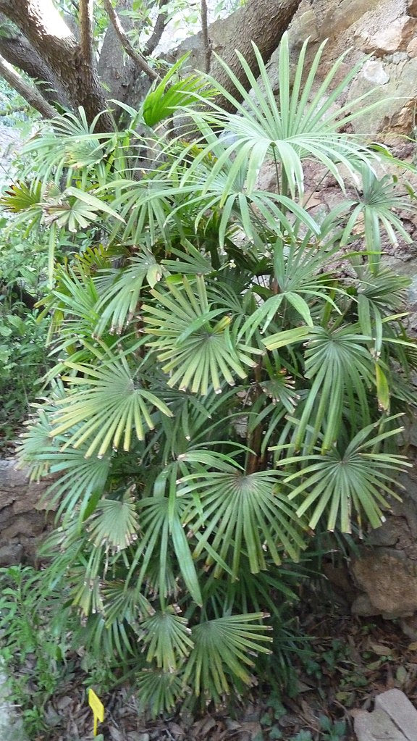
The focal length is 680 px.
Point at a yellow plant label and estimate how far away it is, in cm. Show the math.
Position in the image: (95, 709)
Edge pixels: (93, 689), (96, 734)
Apparent span = √((96 − 93)² + (734 − 689)²) = 45 px
True span ≈ 12.0 cm
Distance from the camera = focal length × true span / apparent span = 680 × 12.0 / 45 = 181.3 cm
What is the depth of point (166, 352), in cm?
183.3
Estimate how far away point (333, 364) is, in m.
1.73
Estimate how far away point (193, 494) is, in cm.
180.5
